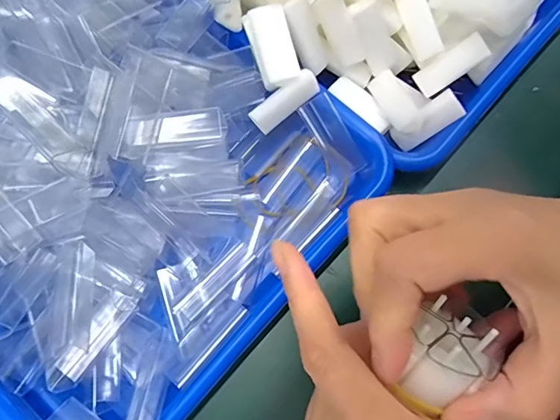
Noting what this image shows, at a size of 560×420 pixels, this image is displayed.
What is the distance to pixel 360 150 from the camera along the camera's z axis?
0.292 meters

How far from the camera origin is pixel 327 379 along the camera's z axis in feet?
0.560

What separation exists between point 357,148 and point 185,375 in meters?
0.172

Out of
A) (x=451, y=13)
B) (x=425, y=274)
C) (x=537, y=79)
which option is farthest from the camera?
(x=537, y=79)

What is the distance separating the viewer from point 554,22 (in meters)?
0.326

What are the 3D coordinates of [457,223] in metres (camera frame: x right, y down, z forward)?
(0.067, 0.005, 0.171)

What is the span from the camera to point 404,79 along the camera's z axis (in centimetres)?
30.4

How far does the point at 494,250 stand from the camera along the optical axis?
0.161 metres

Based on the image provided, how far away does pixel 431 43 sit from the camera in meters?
0.281

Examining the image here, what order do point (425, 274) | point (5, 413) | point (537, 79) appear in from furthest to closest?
1. point (537, 79)
2. point (5, 413)
3. point (425, 274)

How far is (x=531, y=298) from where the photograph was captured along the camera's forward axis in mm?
167

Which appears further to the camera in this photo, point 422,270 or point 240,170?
point 240,170

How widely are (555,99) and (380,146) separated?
0.491 ft

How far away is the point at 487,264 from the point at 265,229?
6.27 inches

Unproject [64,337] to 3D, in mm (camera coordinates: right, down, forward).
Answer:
(-120, 71, 254)

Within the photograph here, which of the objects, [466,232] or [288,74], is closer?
[466,232]

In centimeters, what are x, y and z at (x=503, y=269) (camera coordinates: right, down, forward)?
(8.0, 2.1, 16.4)

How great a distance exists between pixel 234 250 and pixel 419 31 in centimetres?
17.8

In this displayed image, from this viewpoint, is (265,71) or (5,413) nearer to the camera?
(5,413)

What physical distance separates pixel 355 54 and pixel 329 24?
0.026 metres

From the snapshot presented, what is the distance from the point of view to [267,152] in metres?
0.312

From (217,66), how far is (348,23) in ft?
0.282

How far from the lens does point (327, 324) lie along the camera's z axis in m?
0.176
